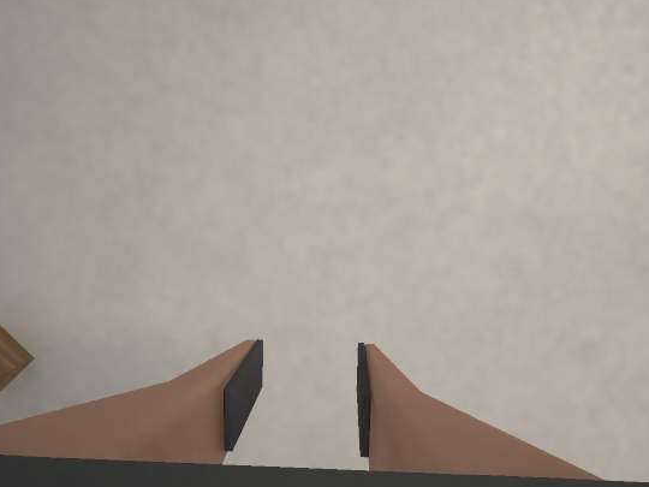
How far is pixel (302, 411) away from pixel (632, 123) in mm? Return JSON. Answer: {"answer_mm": 219}
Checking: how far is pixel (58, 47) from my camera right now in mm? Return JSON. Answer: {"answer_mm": 197}
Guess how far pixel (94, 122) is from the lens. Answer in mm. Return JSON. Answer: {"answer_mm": 199}
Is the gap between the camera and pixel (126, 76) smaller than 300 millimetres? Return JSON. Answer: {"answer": true}
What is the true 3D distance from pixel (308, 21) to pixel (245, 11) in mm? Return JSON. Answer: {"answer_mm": 30}
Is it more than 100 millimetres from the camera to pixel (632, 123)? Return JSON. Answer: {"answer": true}
